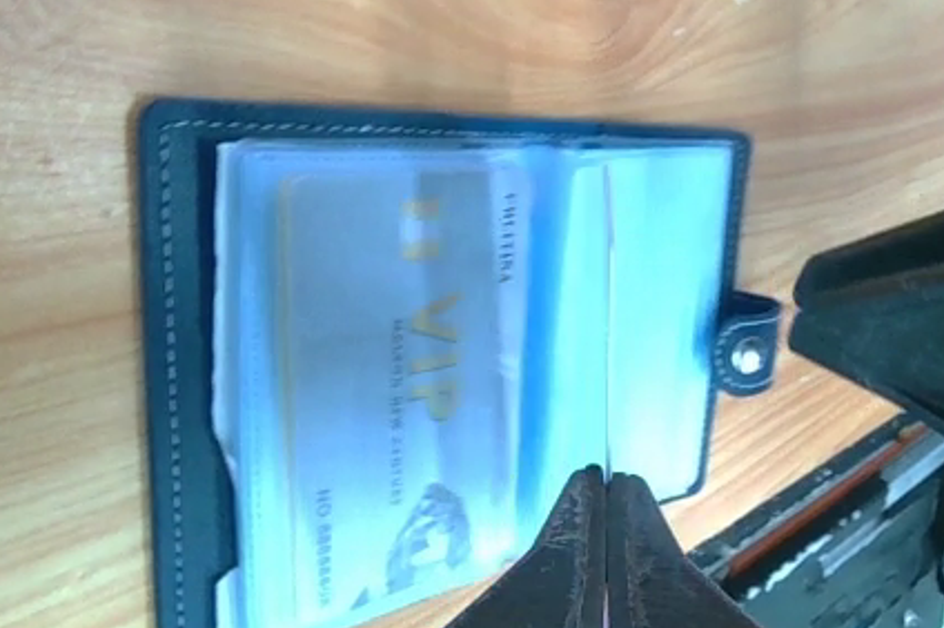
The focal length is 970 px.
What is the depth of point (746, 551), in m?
0.333
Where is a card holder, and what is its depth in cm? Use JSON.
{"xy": [326, 214], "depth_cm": 16.4}
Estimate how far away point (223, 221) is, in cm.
15.3
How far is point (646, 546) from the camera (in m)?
0.109
